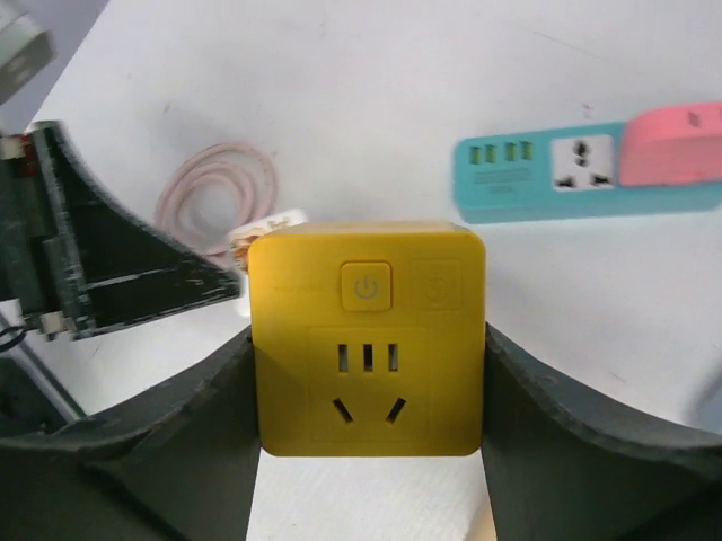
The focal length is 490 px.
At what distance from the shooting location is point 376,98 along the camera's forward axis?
38.1 centimetres

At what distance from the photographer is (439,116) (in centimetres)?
35.8

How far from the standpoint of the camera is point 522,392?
0.317 feet

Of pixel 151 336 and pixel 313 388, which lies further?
pixel 151 336

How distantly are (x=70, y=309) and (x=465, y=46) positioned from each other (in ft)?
1.011

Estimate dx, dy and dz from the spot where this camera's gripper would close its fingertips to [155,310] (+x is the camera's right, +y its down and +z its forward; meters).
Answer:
(-0.110, 0.001, 0.105)

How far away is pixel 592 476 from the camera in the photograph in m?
0.066

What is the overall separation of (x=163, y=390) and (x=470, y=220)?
26.2cm

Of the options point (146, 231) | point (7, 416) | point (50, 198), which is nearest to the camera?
point (50, 198)

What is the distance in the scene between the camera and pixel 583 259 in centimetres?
30.2

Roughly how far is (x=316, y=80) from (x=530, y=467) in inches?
14.74

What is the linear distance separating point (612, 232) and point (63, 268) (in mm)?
299

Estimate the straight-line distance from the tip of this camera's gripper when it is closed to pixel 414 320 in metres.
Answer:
0.026

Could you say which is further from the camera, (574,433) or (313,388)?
(313,388)

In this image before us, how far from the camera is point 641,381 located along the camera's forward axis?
27.6cm

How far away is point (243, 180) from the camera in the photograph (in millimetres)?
408

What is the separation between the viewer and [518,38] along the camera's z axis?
345mm

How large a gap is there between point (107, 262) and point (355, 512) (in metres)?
0.218

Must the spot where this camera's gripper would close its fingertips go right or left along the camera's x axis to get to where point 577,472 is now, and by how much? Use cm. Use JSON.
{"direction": "right", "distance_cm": 2.7}

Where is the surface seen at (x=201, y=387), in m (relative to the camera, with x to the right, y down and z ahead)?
(-0.030, 0.022, 0.095)

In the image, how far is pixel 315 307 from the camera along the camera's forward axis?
0.126 m

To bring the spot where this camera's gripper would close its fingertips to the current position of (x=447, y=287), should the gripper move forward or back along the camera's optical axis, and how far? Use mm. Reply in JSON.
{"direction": "back", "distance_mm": 24}

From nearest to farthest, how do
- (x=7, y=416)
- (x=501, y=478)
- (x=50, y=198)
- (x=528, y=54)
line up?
1. (x=501, y=478)
2. (x=50, y=198)
3. (x=528, y=54)
4. (x=7, y=416)

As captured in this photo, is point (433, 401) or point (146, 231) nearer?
point (433, 401)

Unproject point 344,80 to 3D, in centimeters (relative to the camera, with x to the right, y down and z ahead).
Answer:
(-1.2, -15.2, 39.5)

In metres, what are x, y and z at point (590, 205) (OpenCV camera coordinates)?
(0.139, -0.039, 0.291)

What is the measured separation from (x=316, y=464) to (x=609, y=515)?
0.986 feet
